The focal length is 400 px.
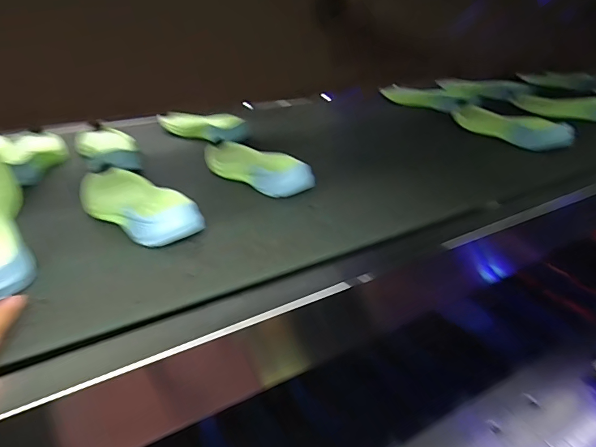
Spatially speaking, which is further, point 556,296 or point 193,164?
point 556,296

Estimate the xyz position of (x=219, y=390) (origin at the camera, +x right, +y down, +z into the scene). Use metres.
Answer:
(-0.146, 0.309, 0.741)

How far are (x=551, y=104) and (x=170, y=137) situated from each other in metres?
1.12

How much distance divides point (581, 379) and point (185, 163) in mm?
891

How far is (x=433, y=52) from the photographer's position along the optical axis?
1.28 m

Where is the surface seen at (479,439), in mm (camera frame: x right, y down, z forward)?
(323, 384, 707)

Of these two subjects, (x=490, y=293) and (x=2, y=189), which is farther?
(x=490, y=293)

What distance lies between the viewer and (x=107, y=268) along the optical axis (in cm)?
44.0

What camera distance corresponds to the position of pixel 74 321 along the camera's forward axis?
0.36 metres

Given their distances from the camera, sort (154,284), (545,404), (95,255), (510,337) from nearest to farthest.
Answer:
(154,284)
(95,255)
(545,404)
(510,337)

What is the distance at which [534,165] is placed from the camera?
0.98 metres

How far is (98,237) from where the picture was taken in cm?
48.8

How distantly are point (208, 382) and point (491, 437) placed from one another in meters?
0.52

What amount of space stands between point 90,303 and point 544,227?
1.32 m

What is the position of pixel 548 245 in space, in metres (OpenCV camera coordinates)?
(0.821, 0.071, 1.301)

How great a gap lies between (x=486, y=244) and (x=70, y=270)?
946 mm

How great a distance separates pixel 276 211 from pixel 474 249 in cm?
66.2

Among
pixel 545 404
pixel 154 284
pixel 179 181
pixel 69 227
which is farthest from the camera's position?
pixel 545 404

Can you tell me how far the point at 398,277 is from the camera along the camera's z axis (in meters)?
0.96

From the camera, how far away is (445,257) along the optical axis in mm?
953

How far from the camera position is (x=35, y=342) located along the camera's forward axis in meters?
0.33

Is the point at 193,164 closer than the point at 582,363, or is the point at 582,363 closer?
the point at 193,164

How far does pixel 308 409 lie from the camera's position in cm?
77.1
